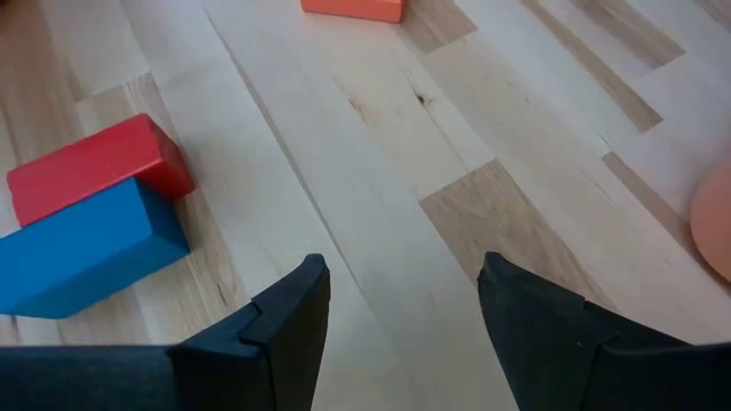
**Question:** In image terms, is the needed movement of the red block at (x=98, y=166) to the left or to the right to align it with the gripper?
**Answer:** right

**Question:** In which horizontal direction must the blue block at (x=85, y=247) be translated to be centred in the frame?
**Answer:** right

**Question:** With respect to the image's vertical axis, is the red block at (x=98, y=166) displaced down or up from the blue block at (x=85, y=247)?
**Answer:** up

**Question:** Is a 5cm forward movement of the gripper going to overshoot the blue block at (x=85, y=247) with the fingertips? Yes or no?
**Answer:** Yes.

